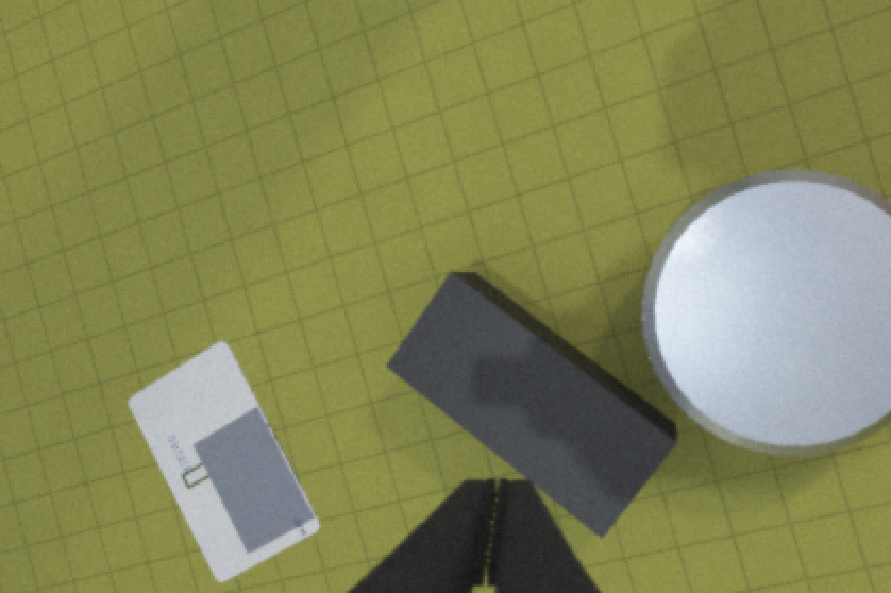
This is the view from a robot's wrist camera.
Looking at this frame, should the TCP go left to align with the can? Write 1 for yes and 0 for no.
0

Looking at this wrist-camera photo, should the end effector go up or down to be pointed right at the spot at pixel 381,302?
Up

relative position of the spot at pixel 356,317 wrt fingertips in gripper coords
6.2 centimetres left, then 1.5 centimetres up, then 11.0 centimetres forward

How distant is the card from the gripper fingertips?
Approximately 16.9 centimetres

